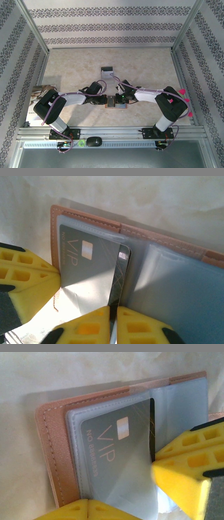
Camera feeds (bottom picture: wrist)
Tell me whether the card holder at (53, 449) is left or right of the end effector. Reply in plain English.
To reach the card holder at (53, 449), the hand has to go left.
